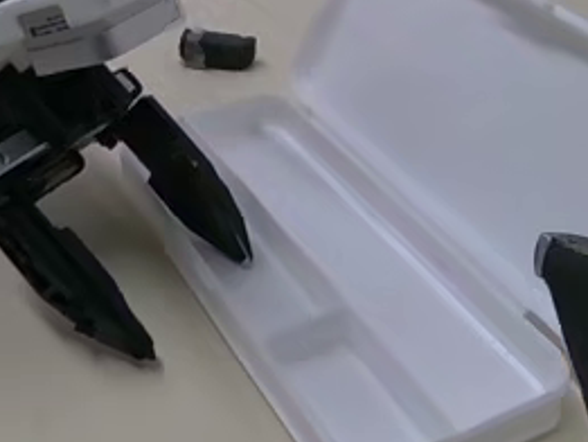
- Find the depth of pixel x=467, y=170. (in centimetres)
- 34.7 centimetres
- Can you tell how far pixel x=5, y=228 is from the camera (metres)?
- 0.289 metres
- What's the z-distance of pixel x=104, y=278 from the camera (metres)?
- 0.294 metres
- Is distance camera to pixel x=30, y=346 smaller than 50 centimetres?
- yes
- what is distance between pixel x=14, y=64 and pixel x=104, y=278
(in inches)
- 3.0 inches
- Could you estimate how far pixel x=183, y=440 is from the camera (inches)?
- 10.7 inches
